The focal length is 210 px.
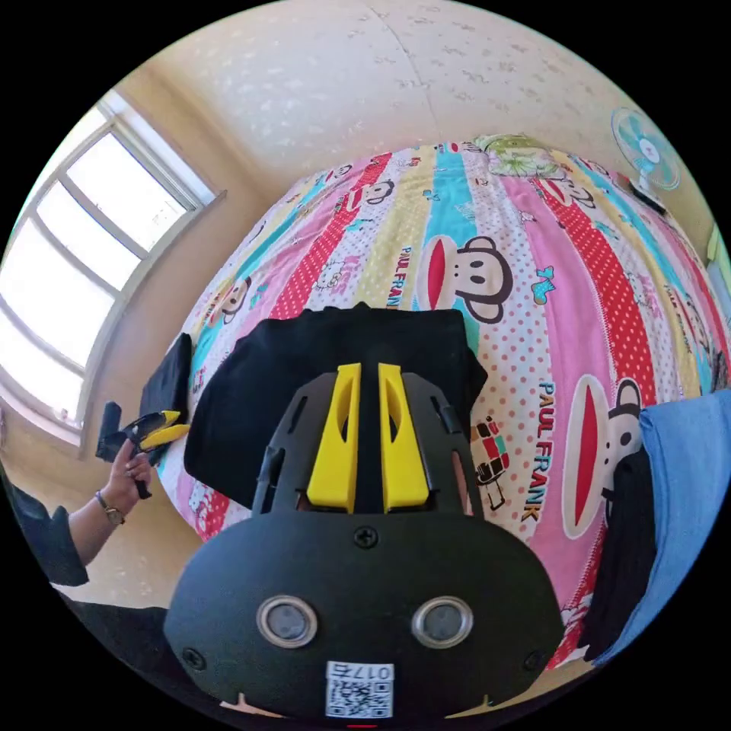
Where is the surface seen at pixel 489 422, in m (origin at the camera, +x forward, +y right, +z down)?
(0.227, 0.150, 0.060)

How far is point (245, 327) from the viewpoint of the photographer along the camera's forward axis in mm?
489

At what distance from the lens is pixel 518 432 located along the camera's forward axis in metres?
0.209

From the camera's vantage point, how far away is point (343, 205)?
1.932 feet

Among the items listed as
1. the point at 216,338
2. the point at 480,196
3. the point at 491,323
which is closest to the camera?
the point at 491,323

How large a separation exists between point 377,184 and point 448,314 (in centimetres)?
65.6

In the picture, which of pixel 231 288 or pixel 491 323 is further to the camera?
pixel 231 288

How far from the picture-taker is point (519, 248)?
0.965 feet

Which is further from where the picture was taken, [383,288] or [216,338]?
[216,338]

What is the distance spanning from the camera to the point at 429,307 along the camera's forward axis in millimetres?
312

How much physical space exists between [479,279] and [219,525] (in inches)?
25.18

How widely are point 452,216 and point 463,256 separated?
15.4 centimetres

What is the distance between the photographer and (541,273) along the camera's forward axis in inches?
10.25

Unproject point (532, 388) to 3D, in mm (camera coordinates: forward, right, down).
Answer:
(220, 212, 20)

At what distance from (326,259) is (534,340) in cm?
46.4

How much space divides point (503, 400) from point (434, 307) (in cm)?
17.1

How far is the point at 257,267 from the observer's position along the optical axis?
590 mm

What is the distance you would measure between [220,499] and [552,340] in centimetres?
61.5

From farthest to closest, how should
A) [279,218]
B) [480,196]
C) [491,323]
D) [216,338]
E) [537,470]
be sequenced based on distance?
1. [279,218]
2. [216,338]
3. [480,196]
4. [491,323]
5. [537,470]

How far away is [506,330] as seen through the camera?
260 mm

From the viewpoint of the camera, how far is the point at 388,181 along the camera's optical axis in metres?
0.560

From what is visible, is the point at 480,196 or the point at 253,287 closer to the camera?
the point at 480,196

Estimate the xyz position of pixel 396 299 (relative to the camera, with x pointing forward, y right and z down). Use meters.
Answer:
(0.341, 0.053, -0.123)
